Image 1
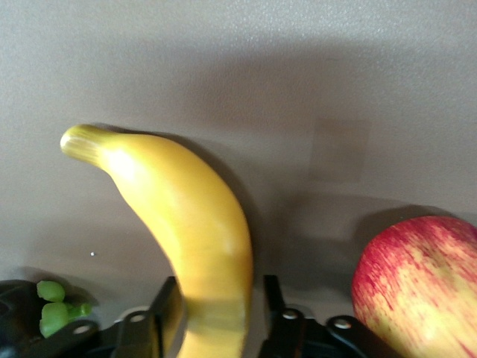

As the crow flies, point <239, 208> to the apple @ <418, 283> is 2.9 in.
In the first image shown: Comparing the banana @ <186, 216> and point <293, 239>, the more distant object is point <293, 239>.
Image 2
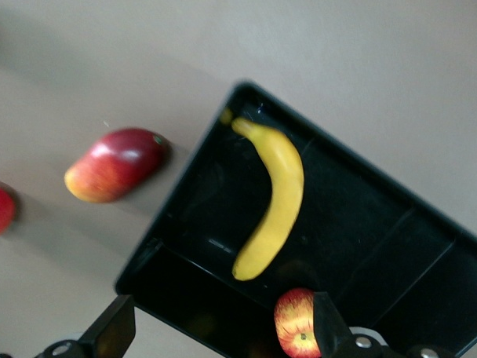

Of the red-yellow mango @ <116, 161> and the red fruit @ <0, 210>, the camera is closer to the red-yellow mango.
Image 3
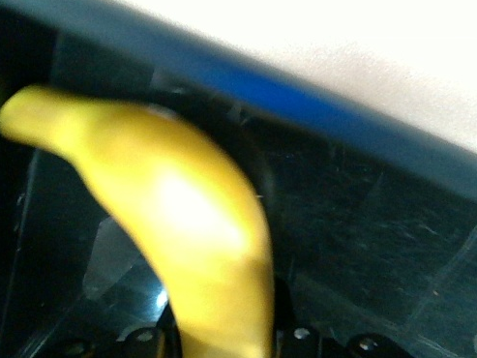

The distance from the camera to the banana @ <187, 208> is 4.5 in.
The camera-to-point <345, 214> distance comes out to 5.8 in.
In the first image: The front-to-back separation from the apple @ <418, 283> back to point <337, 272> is 2.0 in.
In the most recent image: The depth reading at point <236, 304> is 4.8 in.
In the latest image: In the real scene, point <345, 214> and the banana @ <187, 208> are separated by 2.6 in, point to point.
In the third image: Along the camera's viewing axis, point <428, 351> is 6.4 in out.
